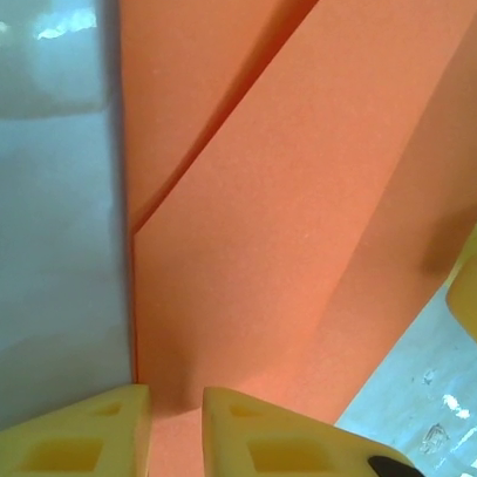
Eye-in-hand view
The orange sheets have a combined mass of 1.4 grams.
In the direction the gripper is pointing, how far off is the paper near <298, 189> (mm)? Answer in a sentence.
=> Ignoring sideways offset, the paper near <298, 189> is ahead of the fingertips along the tool axis by 17 mm.
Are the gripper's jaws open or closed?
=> Slightly open
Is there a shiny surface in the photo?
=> Yes
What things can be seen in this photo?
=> Overlapping orange sheets, a smooth grey panel, a shiny pale surface, two yellow gripper jaws and part of a rounded yellow object at the right edge.
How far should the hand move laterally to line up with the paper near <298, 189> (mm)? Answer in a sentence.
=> The left-right offset of the paper near <298, 189> with respect to the end effector is 24 mm to the right.
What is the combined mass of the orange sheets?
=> The orange sheets have a combined mass of 1.4 grams.
